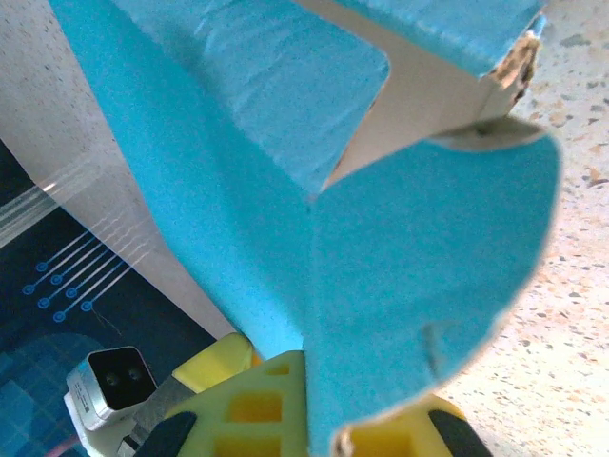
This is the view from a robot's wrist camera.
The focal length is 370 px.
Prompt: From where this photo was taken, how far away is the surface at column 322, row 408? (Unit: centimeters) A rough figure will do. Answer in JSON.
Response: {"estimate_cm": 6}

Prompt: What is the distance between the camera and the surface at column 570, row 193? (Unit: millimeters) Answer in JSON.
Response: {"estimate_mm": 90}

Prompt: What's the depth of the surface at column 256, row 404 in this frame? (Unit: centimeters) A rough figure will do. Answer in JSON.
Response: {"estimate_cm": 7}

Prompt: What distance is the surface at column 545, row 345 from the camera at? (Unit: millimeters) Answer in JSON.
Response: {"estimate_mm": 133}

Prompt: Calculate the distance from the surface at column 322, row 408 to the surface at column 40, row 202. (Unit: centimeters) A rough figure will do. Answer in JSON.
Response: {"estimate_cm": 80}

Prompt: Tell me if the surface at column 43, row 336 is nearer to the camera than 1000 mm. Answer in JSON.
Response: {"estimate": true}

